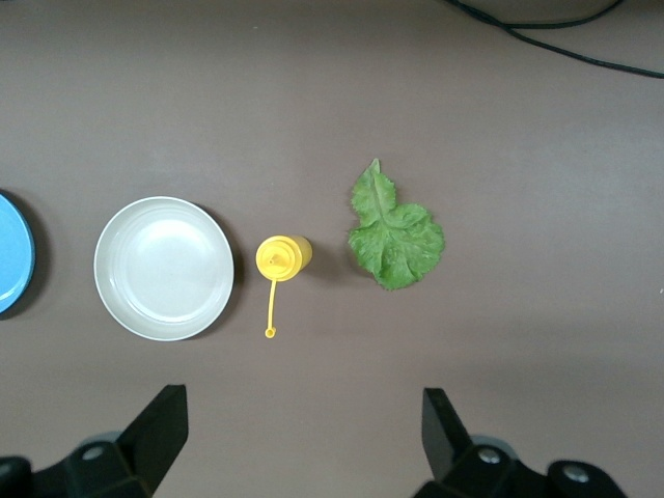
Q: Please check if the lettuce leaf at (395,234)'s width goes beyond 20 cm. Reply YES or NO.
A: NO
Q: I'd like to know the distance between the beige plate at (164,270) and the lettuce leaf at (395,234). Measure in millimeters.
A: ~326 mm
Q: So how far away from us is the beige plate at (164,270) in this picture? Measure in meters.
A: ~0.564 m
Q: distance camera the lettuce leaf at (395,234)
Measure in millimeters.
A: ~533 mm
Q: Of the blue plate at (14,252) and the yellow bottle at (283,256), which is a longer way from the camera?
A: the blue plate
